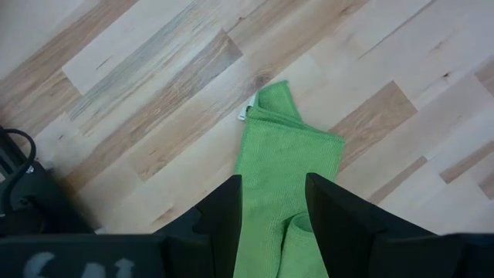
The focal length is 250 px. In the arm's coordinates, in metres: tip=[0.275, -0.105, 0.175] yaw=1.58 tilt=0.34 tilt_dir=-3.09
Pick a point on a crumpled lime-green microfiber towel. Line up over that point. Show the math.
Crumpled lime-green microfiber towel: at (282, 170)
Spot straight below the gripper: (261, 156)
Gap right in the image: about 0.023 m
Gap up in the image: about -0.014 m
Image right, in the arm's axes = (cos(yaw), sin(yaw)) = (cos(1.58), sin(1.58)) = (-0.009, 1.000)
Image up, in the arm's axes = (-sin(yaw), cos(yaw)) = (-1.000, -0.009)
Move = gap right * image right + gap up * image up = 0.023 * (-0.009, 1.000) + (-0.014) * (-1.000, -0.009) = (0.014, 0.023) m
Goal = tip + move = (0.275, -0.105) + (0.014, 0.023) = (0.289, -0.082) m
Distance to move = sqrt(0.014^2 + 0.023^2) = 0.027 m
Lined up before the move (within 0.02 m)? 0.027 >= 0.02, so no
